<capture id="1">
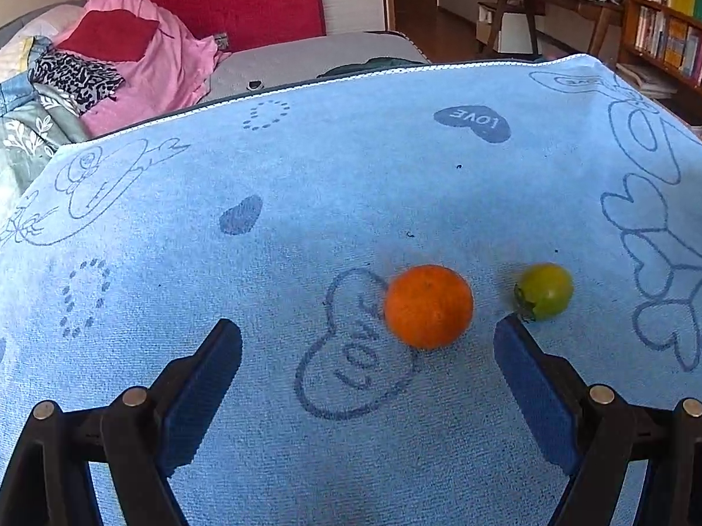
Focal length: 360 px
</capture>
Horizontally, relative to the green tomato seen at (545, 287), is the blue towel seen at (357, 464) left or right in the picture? Left
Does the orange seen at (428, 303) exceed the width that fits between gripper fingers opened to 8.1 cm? No
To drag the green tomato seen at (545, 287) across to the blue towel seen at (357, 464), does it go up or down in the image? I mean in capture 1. Down
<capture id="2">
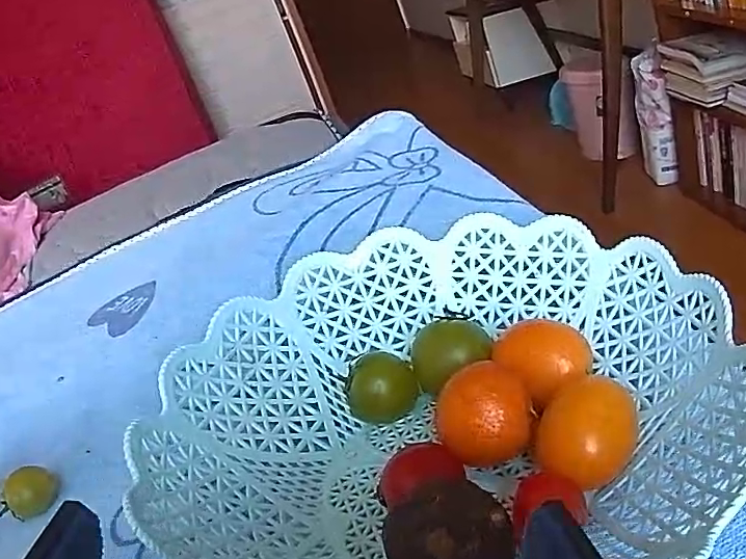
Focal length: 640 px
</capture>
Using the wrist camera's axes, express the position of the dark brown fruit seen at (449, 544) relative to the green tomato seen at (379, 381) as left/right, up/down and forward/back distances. Right: 1.2 cm / down: 4.4 cm / back: 8.0 cm
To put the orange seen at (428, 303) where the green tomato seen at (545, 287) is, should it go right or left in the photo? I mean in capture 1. Right
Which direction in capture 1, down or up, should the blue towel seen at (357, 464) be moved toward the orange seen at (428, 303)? Up
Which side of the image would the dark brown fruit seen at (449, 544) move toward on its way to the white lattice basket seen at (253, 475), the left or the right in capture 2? Left
